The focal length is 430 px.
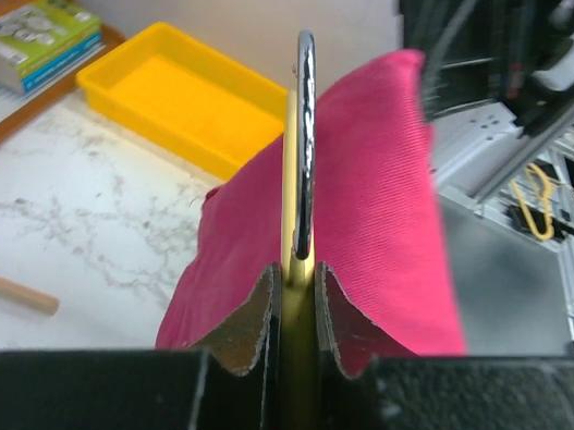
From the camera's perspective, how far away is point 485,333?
2.343 ft

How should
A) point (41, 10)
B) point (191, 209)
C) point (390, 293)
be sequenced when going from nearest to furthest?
point (390, 293) < point (191, 209) < point (41, 10)

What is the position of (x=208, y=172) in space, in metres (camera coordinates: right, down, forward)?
(-0.131, -0.071, 0.726)

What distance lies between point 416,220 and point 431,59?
83mm

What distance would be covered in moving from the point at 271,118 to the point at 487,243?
1.676 ft

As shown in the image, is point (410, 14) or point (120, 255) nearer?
point (410, 14)

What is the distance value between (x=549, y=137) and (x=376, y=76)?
74.8cm

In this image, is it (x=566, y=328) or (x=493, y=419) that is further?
(x=566, y=328)

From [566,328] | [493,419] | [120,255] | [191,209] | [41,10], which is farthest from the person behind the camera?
[566,328]

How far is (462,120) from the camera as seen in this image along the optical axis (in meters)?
0.58

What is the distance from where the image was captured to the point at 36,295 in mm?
503

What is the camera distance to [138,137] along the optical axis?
721 millimetres

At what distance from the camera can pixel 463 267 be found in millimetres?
795

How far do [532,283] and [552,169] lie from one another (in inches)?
18.01

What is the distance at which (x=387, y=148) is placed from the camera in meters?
0.18

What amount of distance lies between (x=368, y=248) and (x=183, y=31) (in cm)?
83.0

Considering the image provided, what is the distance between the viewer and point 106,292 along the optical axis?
0.55 meters

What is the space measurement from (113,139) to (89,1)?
385 mm

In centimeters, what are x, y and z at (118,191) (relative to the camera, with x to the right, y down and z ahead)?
(-25.2, -3.6, 64.8)

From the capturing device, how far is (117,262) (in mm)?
580

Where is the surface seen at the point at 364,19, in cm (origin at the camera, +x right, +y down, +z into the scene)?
(13.7, -34.7, 75.0)

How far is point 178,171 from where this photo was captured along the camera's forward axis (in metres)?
0.71

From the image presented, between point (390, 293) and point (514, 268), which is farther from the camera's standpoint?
point (514, 268)
